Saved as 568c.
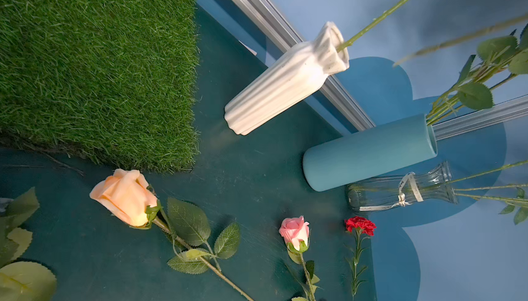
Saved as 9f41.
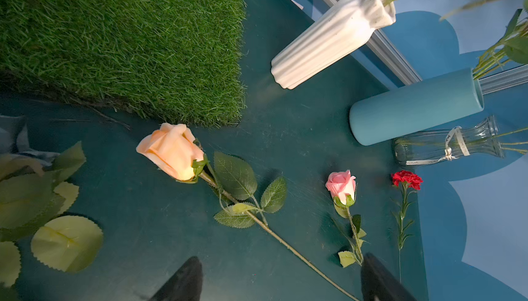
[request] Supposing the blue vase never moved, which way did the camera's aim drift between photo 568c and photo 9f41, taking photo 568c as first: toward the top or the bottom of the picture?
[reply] the bottom
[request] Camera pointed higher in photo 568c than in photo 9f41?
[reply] yes
